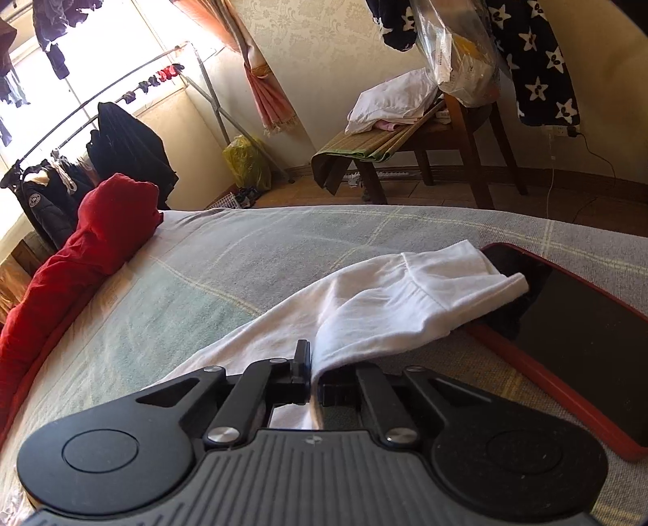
[request] Is pixel 354,41 more in the foreground than pixel 391,132? (yes/no)
[reply] no
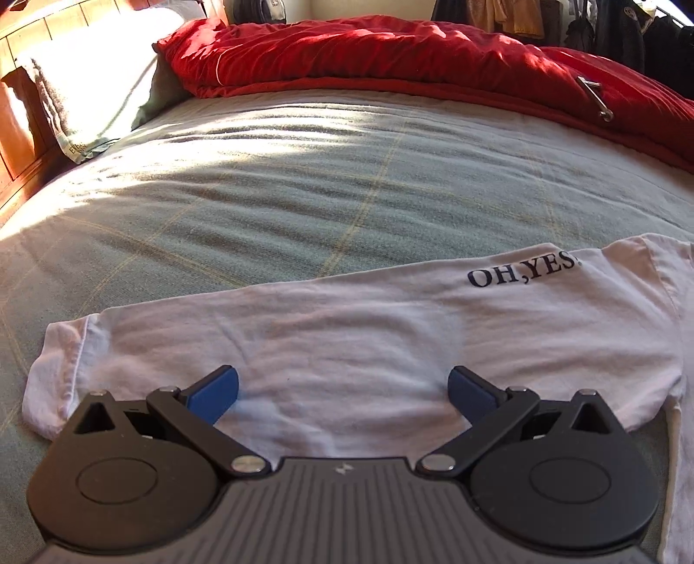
[request] Is pixel 504,189 more in the foreground than pixel 534,130? (yes/no)
[reply] yes
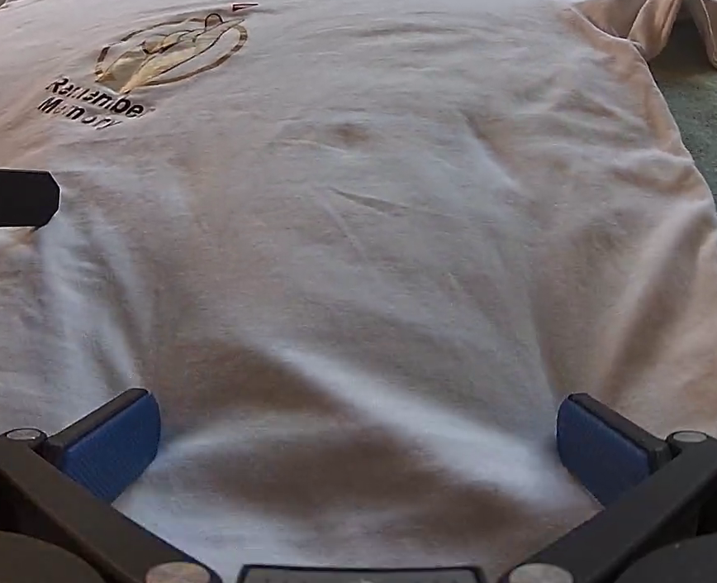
[request] Is pixel 591,140 more in the foreground than pixel 298,421? (yes/no)
[reply] no
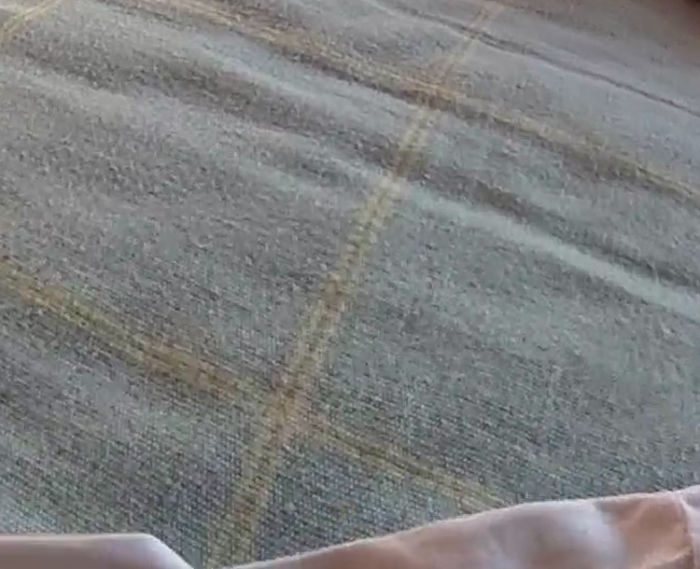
[request] Is pixel 618,263 more in the foreground than pixel 35,41? (yes/no)
[reply] yes
